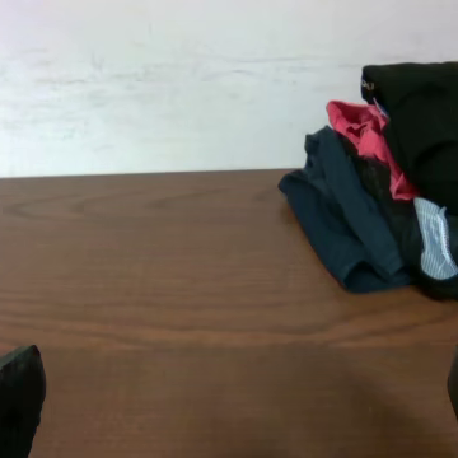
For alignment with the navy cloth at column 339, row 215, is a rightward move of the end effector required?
yes
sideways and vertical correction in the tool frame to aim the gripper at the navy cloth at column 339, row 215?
right by 9.7 cm and down by 9.5 cm
